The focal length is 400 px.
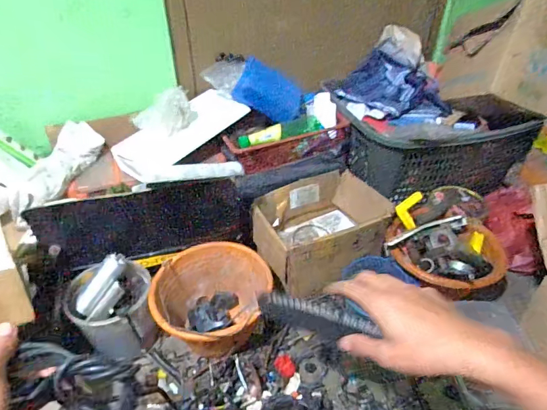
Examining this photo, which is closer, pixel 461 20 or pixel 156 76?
pixel 156 76

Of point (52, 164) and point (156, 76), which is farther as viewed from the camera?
point (156, 76)

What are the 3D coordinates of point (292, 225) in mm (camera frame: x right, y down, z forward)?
(52, 56, 1079)

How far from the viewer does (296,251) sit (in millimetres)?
886

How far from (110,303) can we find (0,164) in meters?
0.426

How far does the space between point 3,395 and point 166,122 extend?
2.459ft

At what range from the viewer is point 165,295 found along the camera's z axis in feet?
2.879

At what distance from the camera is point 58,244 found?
0.824 m

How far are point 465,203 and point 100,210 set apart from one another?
915mm

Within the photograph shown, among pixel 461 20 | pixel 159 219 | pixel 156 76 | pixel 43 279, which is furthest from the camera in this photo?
pixel 461 20

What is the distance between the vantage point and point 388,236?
3.217ft

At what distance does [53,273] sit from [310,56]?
0.898 m

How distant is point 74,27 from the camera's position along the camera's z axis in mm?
928

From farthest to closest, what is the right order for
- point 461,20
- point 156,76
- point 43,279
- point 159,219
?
point 461,20 → point 156,76 → point 159,219 → point 43,279

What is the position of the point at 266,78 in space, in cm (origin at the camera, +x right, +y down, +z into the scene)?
(-1.9, -34.3, 107.7)

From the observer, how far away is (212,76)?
0.999m

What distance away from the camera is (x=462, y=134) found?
1145mm

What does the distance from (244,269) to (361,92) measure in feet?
2.118

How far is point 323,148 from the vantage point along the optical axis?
106.6 centimetres

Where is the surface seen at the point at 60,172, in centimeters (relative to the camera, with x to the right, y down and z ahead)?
(-49.8, -7.6, 92.3)

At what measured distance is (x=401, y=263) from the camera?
897mm

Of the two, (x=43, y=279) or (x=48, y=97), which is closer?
(x=43, y=279)

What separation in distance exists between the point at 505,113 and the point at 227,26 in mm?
778
